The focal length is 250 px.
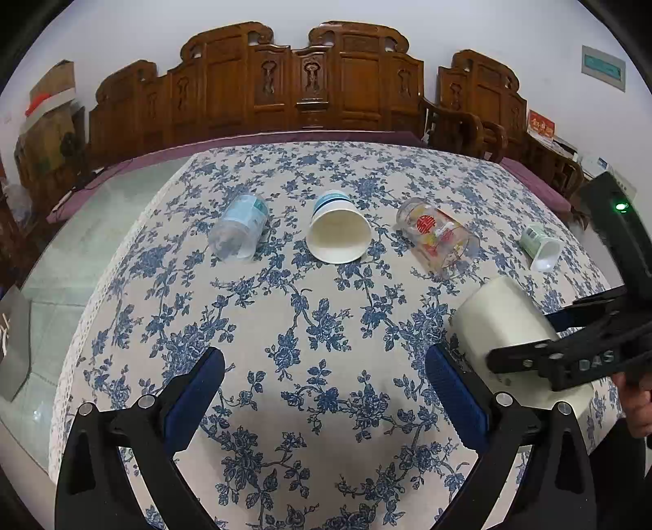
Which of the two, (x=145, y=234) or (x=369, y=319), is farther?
(x=145, y=234)

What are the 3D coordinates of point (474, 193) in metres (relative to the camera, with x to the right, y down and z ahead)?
(0.324, -0.182, 0.457)

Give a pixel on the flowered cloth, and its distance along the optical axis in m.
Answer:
[326,407], 0.181 m

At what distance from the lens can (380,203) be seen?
15.48 inches

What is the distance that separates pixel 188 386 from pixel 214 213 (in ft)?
1.14

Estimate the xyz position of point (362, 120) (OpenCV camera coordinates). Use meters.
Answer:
(0.192, -0.818, 1.112)

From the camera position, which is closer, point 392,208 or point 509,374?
point 509,374

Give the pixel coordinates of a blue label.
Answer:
[247,210]

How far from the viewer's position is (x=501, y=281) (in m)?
0.17

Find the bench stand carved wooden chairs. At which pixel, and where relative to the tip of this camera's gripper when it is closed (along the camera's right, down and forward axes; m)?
[301,81], offset (-0.121, -1.025, 0.853)

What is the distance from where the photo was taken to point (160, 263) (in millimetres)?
286

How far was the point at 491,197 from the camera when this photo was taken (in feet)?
1.50

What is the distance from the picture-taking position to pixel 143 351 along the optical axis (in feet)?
0.66

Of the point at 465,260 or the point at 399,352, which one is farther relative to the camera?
the point at 465,260

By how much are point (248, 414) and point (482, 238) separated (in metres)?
0.40

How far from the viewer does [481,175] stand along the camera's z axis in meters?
0.55

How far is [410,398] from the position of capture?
18.5 cm

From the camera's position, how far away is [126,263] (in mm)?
285

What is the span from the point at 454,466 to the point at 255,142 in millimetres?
1189

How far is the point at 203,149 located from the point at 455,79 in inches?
55.64
